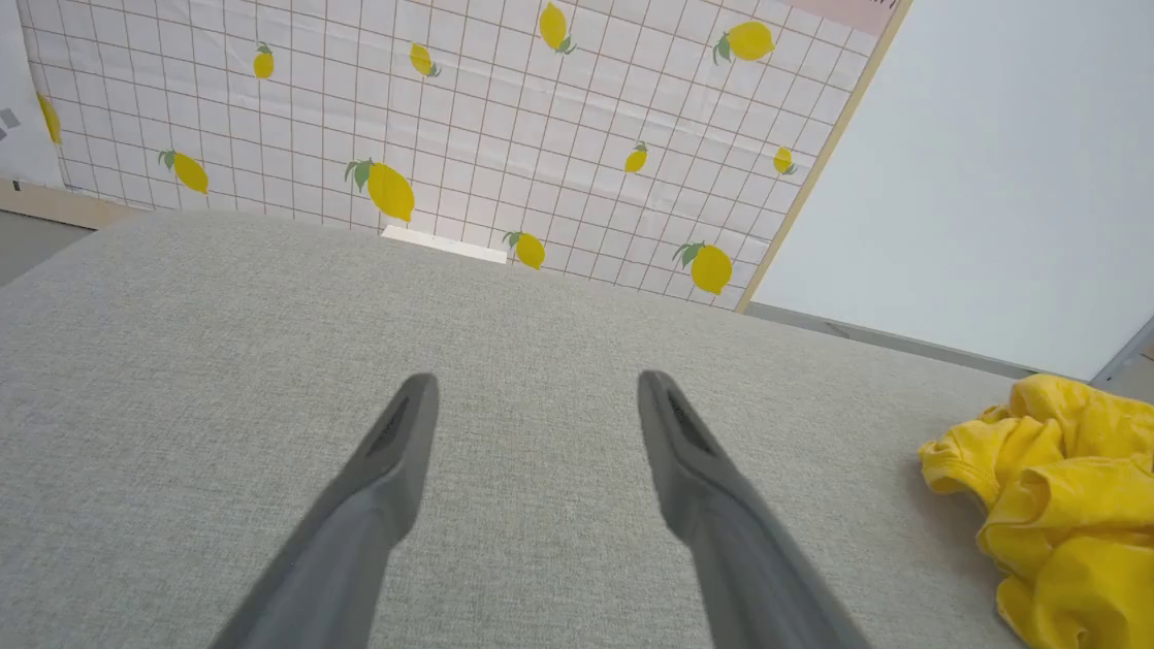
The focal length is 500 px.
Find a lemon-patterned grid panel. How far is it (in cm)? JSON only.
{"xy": [477, 103], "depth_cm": 78.4}
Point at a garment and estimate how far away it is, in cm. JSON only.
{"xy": [1076, 516], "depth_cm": 18.9}
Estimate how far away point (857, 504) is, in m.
0.25
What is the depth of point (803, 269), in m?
1.16
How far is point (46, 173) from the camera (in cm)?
86.2
